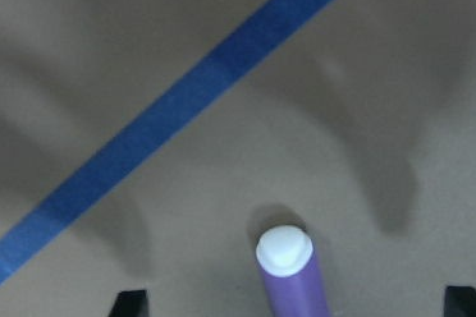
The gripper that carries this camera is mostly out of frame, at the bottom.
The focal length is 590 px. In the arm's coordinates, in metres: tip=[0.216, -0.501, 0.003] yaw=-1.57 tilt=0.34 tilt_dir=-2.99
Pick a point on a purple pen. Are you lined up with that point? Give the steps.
Purple pen: at (285, 255)
Where the gripper would land: (293, 310)
Offset right in the picture: about -0.002 m
Offset up in the picture: about 0.019 m
Picture right, in the arm's axes = (cos(yaw), sin(yaw)) = (cos(-1.57), sin(-1.57)) = (0.001, -1.000)
Picture up, in the arm's axes = (-sin(yaw), cos(yaw)) = (1.000, 0.001)
Move = offset right * picture right + offset up * picture up = -0.002 * (0.001, -1.000) + 0.019 * (1.000, 0.001) = (0.019, 0.002) m
Target = tip + move = (0.216, -0.501) + (0.019, 0.002) = (0.235, -0.499) m
Distance to move = sqrt(0.019^2 + 0.002^2) = 0.019 m
Lined up (within 0.02 m)? 0.019 < 0.02, so yes
